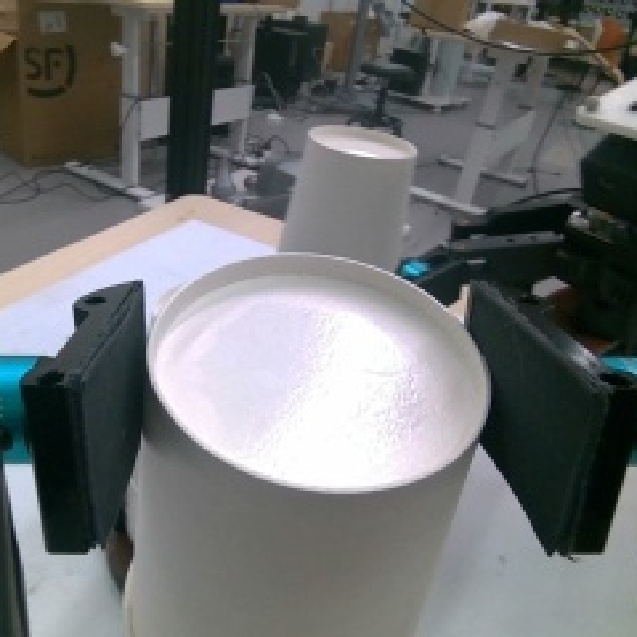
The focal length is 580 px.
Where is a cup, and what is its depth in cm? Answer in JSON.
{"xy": [346, 211], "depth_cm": 27.4}
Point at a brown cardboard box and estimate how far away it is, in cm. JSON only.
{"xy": [46, 59], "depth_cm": 235.3}
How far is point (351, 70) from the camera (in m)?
3.727
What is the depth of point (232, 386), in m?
0.092
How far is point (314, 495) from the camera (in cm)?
7.5
